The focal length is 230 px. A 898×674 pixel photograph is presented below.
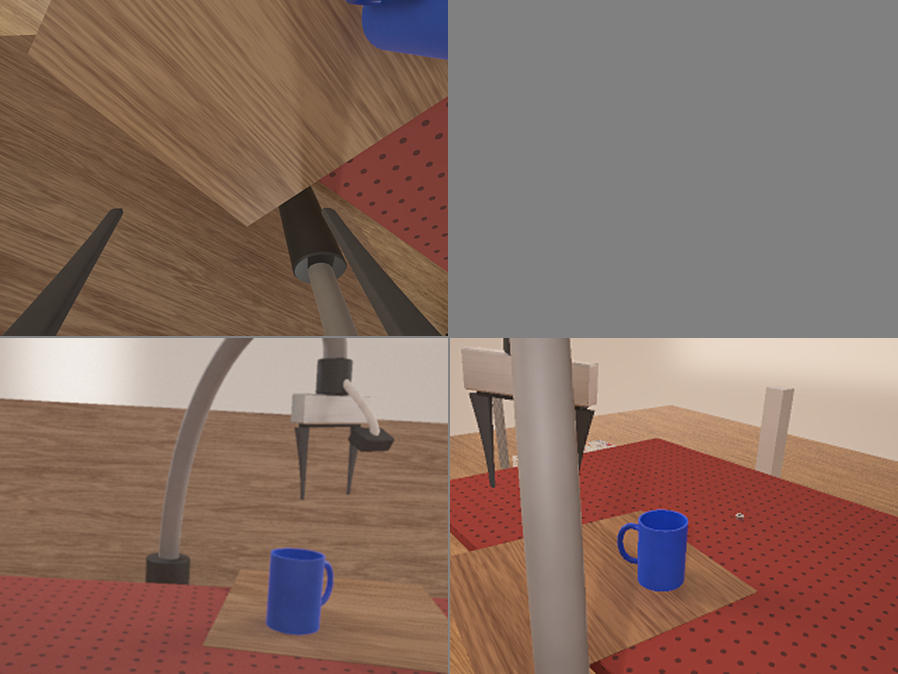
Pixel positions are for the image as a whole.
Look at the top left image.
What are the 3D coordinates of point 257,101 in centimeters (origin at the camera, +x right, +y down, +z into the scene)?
(3.9, -7.8, 26.2)

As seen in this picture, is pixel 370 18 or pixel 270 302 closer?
pixel 370 18

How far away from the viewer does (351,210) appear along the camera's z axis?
1.549 metres

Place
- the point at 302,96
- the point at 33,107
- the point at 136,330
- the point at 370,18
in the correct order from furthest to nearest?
the point at 33,107
the point at 136,330
the point at 302,96
the point at 370,18

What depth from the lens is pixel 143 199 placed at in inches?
21.58

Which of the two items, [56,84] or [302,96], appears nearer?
[302,96]

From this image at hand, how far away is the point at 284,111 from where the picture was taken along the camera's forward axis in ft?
0.874

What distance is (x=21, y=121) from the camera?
49.7 centimetres

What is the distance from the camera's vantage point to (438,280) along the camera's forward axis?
1.901m

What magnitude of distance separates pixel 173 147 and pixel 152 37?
0.127 m

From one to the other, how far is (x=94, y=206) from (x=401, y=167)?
1.738 ft

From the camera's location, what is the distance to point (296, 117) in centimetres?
27.0

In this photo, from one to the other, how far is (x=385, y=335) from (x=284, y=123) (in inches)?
36.03

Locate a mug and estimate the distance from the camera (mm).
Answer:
(407, 26), 161 mm

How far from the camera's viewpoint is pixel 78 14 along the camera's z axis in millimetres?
226

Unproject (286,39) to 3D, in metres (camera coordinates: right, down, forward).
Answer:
(0.063, -0.130, 0.228)

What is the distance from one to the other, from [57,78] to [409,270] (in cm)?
252.9

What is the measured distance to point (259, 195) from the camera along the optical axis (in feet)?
1.099
